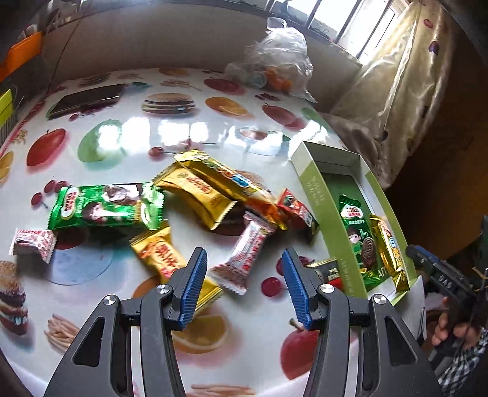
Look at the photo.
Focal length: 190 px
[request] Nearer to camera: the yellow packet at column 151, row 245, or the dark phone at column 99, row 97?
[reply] The yellow packet is nearer.
